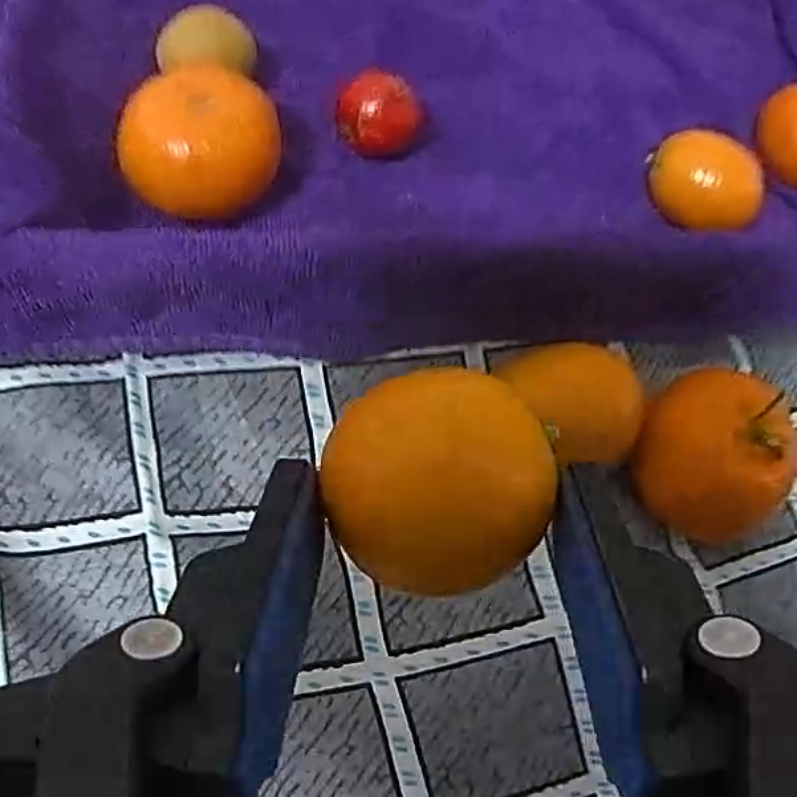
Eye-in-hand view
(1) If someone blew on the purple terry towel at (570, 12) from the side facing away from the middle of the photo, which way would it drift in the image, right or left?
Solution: left
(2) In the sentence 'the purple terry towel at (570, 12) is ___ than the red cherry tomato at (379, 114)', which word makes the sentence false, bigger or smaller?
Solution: smaller
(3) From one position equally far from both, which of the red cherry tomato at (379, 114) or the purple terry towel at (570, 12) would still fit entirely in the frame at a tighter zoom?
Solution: the red cherry tomato
